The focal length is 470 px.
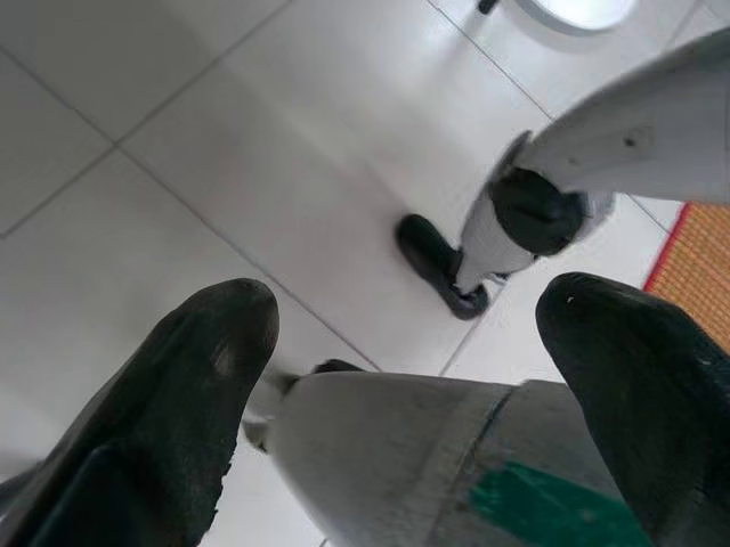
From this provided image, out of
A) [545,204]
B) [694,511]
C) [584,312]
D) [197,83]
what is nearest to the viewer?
[694,511]

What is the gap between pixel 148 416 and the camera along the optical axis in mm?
59

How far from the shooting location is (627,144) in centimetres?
25.8

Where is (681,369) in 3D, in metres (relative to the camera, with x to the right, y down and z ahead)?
(0.043, 0.013, 0.064)

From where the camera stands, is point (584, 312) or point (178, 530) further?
point (584, 312)

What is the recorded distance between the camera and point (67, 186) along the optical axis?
0.627 meters

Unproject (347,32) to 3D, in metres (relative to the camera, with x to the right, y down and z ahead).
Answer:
(-0.046, -0.425, 0.812)

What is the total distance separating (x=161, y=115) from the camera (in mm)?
699

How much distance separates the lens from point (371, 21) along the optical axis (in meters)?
0.819

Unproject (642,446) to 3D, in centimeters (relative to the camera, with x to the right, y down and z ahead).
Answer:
(4.0, 2.6, 6.9)

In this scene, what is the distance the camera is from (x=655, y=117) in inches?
9.32

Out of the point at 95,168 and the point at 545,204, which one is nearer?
the point at 545,204

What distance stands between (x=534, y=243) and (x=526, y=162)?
66 millimetres

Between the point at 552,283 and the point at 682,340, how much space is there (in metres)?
0.036

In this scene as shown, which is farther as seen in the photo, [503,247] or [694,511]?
[503,247]

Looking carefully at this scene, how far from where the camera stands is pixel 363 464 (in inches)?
6.30

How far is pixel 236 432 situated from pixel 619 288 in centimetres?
7.6

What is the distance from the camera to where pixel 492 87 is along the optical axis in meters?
0.813

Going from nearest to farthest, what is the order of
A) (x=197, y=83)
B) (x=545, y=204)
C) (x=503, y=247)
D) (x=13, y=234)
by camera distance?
1. (x=545, y=204)
2. (x=503, y=247)
3. (x=13, y=234)
4. (x=197, y=83)

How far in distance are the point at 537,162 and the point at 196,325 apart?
316 mm

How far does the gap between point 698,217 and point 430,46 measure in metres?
0.610

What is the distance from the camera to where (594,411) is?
0.084 metres
